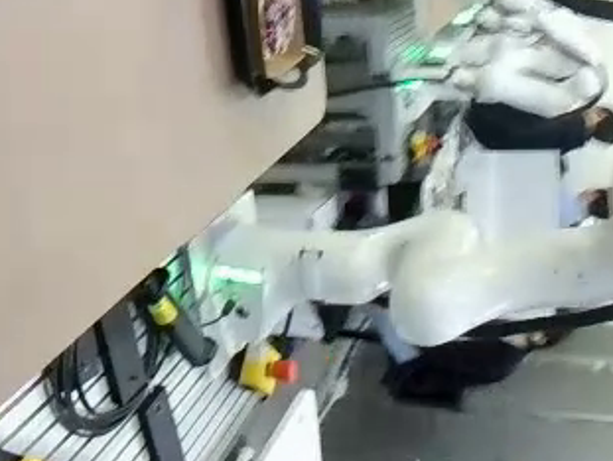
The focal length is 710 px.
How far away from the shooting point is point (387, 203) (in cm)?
292.5

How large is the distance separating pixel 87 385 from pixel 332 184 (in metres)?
1.94

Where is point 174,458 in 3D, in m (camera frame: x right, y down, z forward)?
(-0.188, 0.330, 0.986)

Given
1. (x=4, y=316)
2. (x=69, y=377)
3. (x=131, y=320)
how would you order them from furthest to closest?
(x=131, y=320) > (x=69, y=377) > (x=4, y=316)

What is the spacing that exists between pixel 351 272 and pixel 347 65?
1.54m

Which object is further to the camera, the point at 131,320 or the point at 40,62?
the point at 131,320

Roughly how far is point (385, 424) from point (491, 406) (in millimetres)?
675

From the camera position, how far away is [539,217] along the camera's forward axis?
2.76m

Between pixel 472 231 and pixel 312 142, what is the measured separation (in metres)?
1.66

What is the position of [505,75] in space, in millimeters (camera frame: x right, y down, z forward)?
(777, -598, 2659)

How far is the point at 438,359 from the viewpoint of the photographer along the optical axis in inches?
136.48

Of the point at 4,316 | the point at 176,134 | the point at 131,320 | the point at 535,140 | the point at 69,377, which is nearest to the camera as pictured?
the point at 4,316

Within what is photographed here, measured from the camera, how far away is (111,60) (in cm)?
57.7

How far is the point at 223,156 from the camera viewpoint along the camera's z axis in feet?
2.61

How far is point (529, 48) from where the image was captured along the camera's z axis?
273.0 centimetres

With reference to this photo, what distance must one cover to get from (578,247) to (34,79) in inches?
27.99

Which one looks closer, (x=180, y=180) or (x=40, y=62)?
(x=40, y=62)

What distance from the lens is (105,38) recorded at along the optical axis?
56.8cm

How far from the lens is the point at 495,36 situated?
2871mm

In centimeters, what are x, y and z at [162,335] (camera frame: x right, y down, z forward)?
(-19.5, 14.4, 95.3)

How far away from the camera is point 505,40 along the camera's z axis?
2.80 m

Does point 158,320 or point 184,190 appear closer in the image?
point 184,190

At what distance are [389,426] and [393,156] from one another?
7.246 ft
